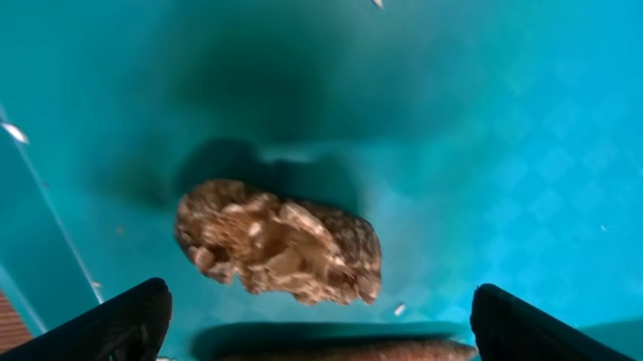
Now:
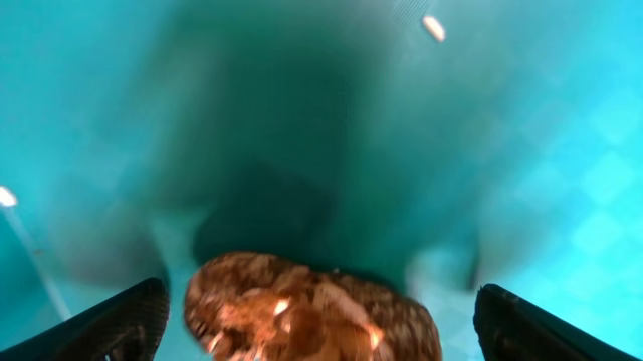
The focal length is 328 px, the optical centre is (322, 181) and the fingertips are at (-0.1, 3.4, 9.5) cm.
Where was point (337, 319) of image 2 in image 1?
[298, 231]
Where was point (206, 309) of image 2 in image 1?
[192, 224]
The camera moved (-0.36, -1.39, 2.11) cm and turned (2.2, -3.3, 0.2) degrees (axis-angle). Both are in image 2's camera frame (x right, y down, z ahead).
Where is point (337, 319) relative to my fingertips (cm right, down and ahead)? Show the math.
Match in image 1: (298, 231)
Lens distortion: small
Corrected for the turn = (298, 231) rotated by (-2.2, 3.3, -0.2) degrees = (317, 244)
Shift in y = 244 - 319 = -75 px
Pixels from centre = 244 - 181 = 63 px
Depth = (focal length · move down - pixels from centre · move ahead) / shift = (328 · (-1.39) - 63 · 2.11) / (-75) = (-455.92 - 132.93) / (-75) = -588.85 / (-75) = 7.9 cm
Right of the camera = (x - centre x) · depth / focal length = (337 - 322) · 7.9 / 328 = 0.4 cm
Down from the camera = (y - centre y) · depth / focal length = (319 - 181) · 7.9 / 328 = 3.3 cm
From the fingertips = (right, down, depth) - fingertips = (0.4, 3.3, 7.9) - (-0.1, 3.4, 9.5) = (0.5, -0.1, -1.6) cm
If I closed now, would that point be between the fingertips? yes
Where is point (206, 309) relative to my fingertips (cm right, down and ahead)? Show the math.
Match in image 1: (192, 224)
Lens distortion: small
Corrected for the turn = (192, 224) rotated by (-2.2, 3.3, -0.2) degrees = (213, 236)
Shift in y = 236 - 309 = -73 px
Pixels from centre = 236 - 181 = 55 px
Depth = (focal length · move down - pixels from centre · move ahead) / shift = (328 · (-1.39) - 55 · 2.11) / (-73) = (-455.92 - 116.05) / (-73) = -571.97 / (-73) = 7.8 cm
Right of the camera = (x - centre x) · depth / focal length = (206 - 322) · 7.8 / 328 = -2.8 cm
Down from the camera = (y - centre y) · depth / focal length = (309 - 181) · 7.8 / 328 = 3.0 cm
From the fingertips = (right, down, depth) - fingertips = (-2.8, 3.0, 7.8) - (-0.1, 3.4, 9.5) = (-2.7, -0.4, -1.7) cm
If I closed now, would that point be between the fingertips? maybe
